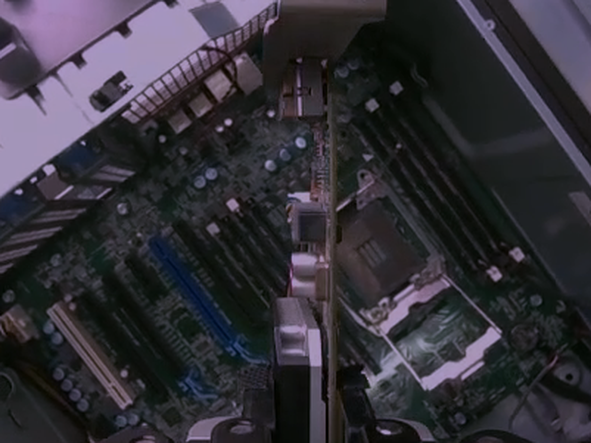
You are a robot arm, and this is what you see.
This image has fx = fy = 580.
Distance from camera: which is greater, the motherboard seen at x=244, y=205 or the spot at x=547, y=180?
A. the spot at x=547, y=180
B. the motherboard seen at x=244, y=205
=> B
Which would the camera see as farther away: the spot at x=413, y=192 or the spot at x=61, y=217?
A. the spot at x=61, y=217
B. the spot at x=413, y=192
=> B
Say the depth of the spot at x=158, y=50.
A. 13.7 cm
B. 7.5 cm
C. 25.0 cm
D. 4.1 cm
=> C
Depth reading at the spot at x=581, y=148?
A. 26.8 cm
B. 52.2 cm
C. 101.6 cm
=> A
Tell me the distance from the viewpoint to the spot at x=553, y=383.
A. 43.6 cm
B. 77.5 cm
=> A
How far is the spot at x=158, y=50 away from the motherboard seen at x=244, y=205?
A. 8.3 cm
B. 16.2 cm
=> B
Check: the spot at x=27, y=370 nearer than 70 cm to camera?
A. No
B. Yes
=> B
